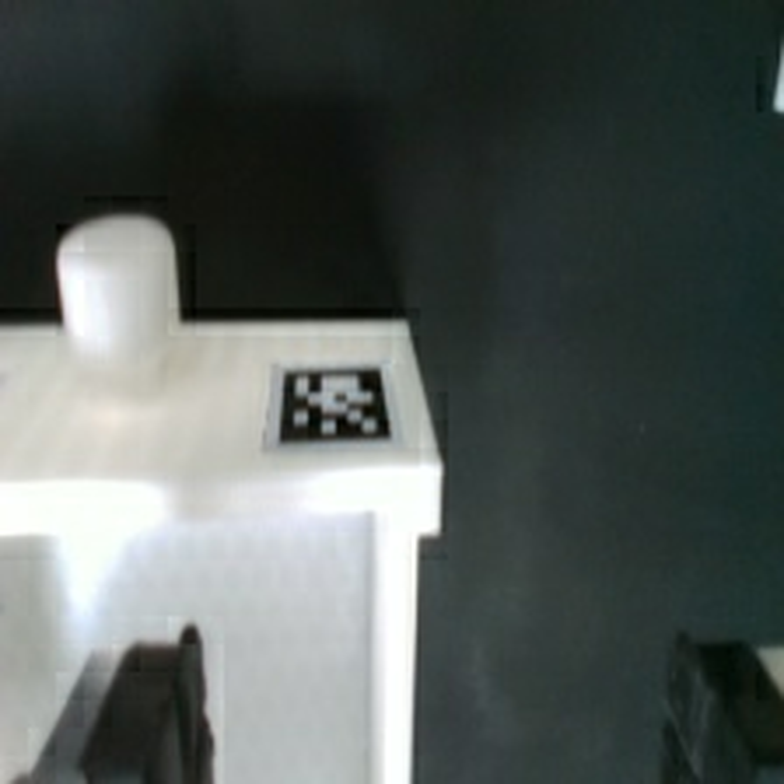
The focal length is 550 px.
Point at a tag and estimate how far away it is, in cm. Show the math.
Position in the image: (334, 407)
Opposite edges: (281, 406), (383, 406)
Span in the image = 383 - 281 = 102 px
Physical span ≈ 1.9 cm
Depth = focal length * physical span / span in the image = 550 * 1.9 / 102 = 10.2 cm
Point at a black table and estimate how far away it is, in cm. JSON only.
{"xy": [596, 351], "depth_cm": 14.1}
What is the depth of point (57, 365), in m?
0.11
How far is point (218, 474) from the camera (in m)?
0.09
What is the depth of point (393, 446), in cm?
9.7
